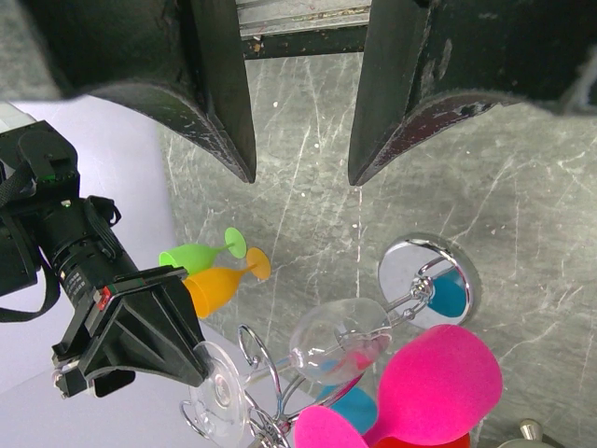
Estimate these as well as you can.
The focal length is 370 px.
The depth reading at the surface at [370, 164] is 12 cm.
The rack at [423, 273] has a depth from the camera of 50 cm.
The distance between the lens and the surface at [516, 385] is 48 cm.
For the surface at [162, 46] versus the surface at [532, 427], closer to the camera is the surface at [162, 46].
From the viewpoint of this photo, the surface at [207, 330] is 105 cm away.
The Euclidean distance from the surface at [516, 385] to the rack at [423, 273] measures 19 cm.
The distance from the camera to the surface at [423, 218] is 50 cm.
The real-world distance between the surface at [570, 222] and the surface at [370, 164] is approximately 38 cm.
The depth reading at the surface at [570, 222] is 39 cm.
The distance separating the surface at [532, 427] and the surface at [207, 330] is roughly 82 cm.
